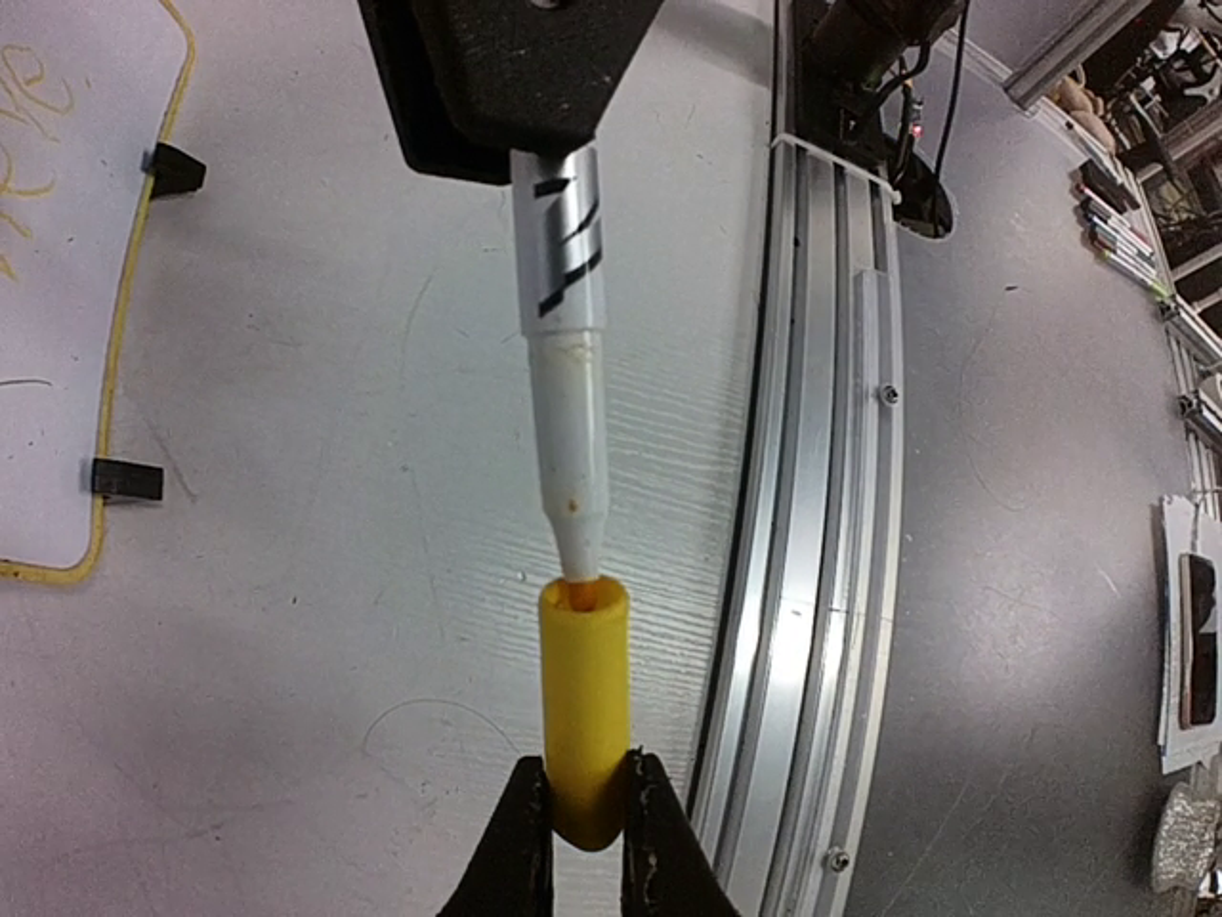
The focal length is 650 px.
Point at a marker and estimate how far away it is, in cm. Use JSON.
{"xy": [558, 224], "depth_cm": 6.7}
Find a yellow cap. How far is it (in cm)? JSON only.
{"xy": [583, 644], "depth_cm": 7.4}
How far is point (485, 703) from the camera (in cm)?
24.5
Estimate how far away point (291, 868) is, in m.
0.201
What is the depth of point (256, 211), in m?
0.275
